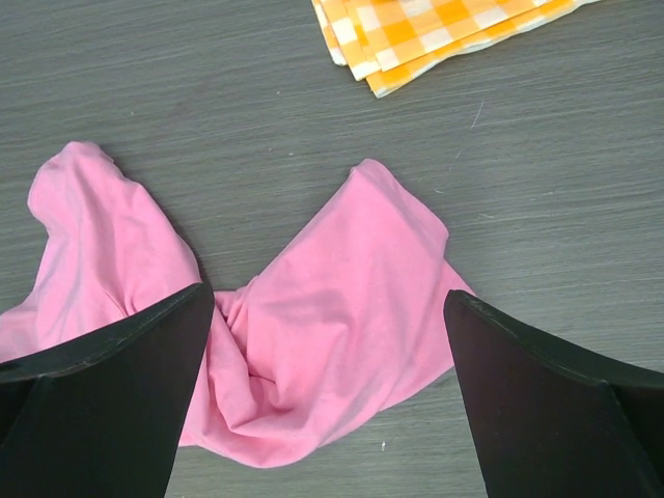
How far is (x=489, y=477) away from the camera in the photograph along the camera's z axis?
107mm

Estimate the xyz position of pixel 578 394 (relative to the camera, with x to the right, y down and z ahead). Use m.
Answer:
(0.042, 0.025, 0.069)

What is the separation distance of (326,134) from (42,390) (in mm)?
353

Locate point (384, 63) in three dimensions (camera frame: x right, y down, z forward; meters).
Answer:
(0.046, -0.169, 0.369)

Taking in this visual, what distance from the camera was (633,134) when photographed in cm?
35.6

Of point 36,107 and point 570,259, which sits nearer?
point 570,259

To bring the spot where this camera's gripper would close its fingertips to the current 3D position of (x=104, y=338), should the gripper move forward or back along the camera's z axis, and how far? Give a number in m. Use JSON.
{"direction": "back", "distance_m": 0.058}

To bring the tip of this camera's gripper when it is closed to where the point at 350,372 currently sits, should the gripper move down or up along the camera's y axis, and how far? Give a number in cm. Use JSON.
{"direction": "down", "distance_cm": 8.1}

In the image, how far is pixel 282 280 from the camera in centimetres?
33.6

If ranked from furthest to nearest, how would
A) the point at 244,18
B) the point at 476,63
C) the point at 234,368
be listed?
the point at 244,18
the point at 476,63
the point at 234,368

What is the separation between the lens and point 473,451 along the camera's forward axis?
0.35 metres

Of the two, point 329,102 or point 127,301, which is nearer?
point 127,301

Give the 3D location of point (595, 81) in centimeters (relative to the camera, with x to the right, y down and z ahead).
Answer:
(23.7, -15.1, 36.4)

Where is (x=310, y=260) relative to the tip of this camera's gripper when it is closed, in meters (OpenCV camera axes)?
(-0.016, -0.008, 0.189)

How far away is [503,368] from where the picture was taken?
0.10m

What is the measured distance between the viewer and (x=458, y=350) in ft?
0.44

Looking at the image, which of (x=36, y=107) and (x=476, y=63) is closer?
(x=476, y=63)

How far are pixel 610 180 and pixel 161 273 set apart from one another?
0.41 metres

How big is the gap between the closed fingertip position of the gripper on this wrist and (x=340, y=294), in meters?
0.20

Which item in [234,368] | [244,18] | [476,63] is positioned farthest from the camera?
[244,18]

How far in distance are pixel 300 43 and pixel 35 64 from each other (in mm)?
291

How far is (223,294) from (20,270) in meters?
0.22

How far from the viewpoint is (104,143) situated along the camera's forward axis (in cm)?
41.6

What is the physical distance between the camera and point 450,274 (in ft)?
1.17

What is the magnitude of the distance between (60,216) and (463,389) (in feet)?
1.32

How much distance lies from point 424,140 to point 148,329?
32.9 centimetres

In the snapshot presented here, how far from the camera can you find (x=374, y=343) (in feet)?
1.09
